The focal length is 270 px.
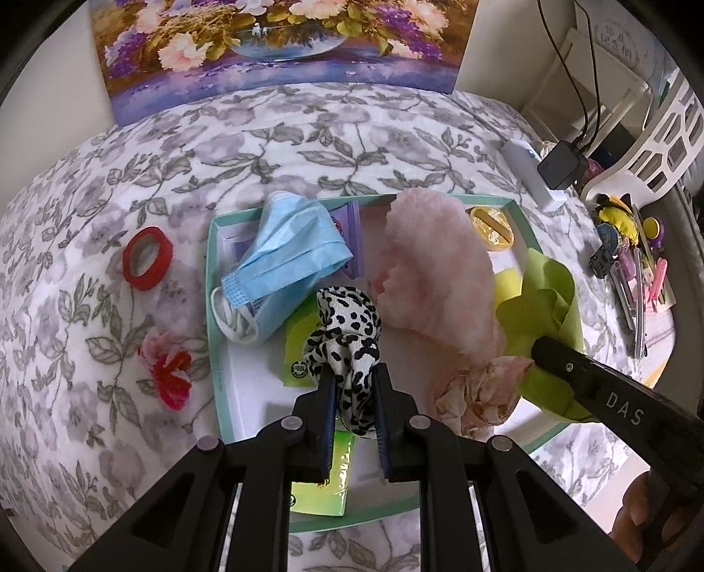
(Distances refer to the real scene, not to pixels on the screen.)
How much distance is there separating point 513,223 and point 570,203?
0.693 feet

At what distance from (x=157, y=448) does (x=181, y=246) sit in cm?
17.7

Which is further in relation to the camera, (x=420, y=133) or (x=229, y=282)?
(x=420, y=133)

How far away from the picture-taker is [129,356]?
0.172 meters

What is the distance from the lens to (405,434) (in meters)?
0.075

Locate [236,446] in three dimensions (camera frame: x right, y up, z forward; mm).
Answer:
(-35, -44, 69)

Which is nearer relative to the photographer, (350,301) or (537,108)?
(350,301)

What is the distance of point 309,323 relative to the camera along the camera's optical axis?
173 millimetres

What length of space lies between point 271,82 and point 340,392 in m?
0.441

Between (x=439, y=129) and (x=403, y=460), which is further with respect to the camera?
(x=439, y=129)

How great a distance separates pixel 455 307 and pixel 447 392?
0.064 meters

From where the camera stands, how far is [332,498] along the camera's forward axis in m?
0.140

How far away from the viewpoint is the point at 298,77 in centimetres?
30.6

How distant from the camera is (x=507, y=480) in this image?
0.049m

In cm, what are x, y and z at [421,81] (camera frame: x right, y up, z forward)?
(12.0, 37.4, 33.2)

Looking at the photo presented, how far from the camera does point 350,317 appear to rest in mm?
126

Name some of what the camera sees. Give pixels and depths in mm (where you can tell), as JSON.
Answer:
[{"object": "black-and-white spotted scrunchie", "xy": [348, 326], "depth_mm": 122}, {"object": "blue face mask", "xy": [286, 260], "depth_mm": 150}, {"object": "flower painting", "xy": [282, 44]}, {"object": "red tape roll", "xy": [148, 258], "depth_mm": 201}, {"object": "fluffy pink cloth", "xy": [440, 273], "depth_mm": 150}, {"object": "crumpled pink fabric", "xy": [480, 392], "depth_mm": 150}]

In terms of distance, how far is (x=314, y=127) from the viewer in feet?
0.895
